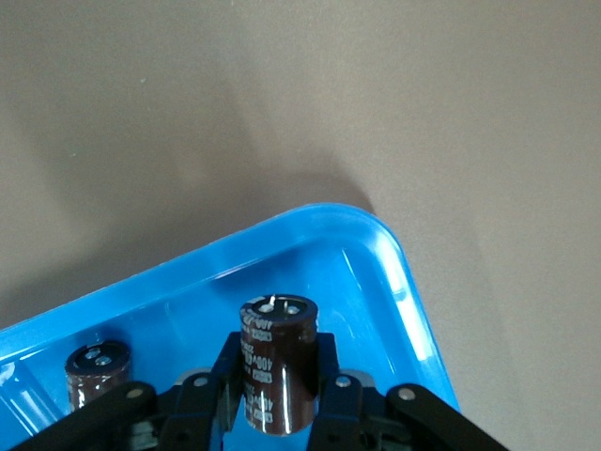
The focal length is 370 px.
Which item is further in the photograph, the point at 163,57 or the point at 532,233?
the point at 532,233

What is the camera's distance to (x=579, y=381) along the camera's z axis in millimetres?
212

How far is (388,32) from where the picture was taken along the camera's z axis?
0.159 metres

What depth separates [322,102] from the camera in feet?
0.547

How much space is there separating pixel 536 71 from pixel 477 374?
16.2 centimetres

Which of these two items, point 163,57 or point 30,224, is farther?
point 30,224

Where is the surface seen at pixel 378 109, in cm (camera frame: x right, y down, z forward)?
(3.5, -5.5, 16.8)

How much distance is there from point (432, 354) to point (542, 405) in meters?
0.112

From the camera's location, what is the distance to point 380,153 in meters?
0.174

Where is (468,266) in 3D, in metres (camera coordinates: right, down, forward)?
(0.086, 0.019, 0.190)

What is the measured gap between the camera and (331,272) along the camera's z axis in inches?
7.28

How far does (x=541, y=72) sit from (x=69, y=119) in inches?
8.59

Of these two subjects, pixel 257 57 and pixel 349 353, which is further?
pixel 349 353

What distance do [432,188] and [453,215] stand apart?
1.8 cm

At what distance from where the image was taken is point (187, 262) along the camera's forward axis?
0.149 m

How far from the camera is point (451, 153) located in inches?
6.84

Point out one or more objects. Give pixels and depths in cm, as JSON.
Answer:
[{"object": "dark brown electrolytic capacitor", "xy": [280, 362], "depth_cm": 12.9}]

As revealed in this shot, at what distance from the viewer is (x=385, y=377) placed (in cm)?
20.3
